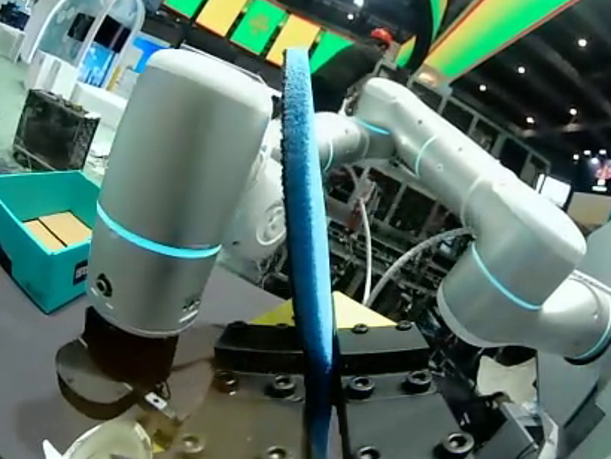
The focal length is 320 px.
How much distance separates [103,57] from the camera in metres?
4.241

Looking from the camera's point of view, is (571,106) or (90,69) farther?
(571,106)

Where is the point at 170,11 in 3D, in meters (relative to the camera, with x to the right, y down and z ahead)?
(-3.210, -4.686, 5.361)

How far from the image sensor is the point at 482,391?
5.504 ft

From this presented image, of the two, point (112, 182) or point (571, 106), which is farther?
point (571, 106)

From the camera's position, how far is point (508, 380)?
1680 millimetres

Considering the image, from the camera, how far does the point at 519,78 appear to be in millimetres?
4869

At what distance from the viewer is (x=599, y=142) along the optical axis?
4.741m

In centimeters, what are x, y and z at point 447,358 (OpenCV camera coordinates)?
(132.5, 130.6, 267.0)

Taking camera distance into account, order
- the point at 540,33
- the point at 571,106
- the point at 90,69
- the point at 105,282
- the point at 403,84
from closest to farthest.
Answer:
the point at 105,282, the point at 403,84, the point at 540,33, the point at 90,69, the point at 571,106

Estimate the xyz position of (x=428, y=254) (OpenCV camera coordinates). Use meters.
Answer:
(0.999, 0.224, 2.458)

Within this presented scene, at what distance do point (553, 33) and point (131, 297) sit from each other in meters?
6.182

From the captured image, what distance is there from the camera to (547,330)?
29.5 centimetres

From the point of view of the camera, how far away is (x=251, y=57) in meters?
6.098

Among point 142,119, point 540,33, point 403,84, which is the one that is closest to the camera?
point 142,119

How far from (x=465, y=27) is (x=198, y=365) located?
18.981ft

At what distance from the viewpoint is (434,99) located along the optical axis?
2124mm

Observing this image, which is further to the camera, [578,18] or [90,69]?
[90,69]

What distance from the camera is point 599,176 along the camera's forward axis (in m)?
5.005

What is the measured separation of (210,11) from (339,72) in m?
5.350

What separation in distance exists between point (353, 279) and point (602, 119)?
6535 millimetres

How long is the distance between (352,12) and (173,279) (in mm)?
7317

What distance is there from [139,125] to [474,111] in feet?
8.421
